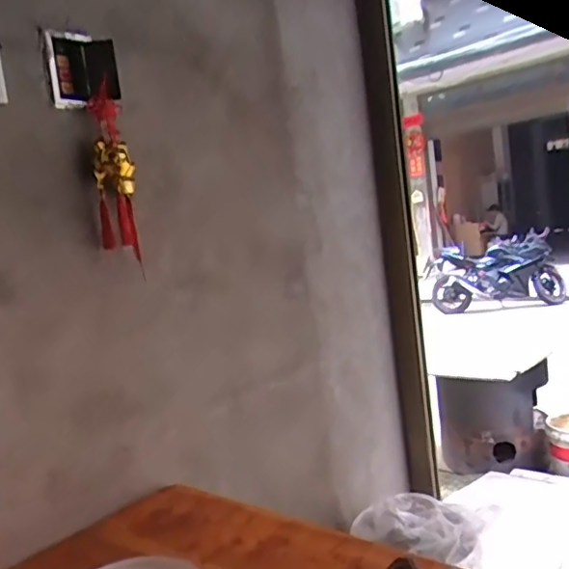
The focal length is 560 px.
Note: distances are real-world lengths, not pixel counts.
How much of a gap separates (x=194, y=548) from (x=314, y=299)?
675 millimetres

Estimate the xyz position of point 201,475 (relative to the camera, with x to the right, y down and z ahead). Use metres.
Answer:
(-0.165, 0.379, 1.107)

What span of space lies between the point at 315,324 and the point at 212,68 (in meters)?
0.640

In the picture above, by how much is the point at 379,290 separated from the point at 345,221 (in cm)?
26.7

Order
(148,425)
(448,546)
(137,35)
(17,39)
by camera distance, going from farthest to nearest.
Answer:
(448,546)
(137,35)
(148,425)
(17,39)

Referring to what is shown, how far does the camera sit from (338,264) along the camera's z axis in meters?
1.419

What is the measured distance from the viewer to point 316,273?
53.23 inches

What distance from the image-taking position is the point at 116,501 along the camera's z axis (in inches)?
38.06

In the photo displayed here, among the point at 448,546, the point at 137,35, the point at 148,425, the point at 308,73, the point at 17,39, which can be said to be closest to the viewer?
the point at 17,39

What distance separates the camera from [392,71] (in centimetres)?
157.4

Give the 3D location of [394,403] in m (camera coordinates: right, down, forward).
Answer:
(0.315, 0.340, 1.599)

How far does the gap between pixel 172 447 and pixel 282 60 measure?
892 millimetres

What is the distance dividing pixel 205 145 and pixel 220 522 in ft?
2.593

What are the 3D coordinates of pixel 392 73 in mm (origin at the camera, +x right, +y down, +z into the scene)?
(304, -595, 1580)

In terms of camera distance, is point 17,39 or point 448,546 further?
point 448,546

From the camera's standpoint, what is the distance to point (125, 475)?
0.968 metres

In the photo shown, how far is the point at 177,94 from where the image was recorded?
4.001ft

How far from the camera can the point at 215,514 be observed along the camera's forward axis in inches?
35.34

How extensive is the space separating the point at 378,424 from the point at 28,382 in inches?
37.22

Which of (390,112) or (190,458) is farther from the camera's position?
(390,112)

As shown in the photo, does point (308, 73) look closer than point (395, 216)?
Yes

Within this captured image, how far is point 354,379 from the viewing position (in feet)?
4.782

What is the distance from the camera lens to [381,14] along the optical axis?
1621 mm
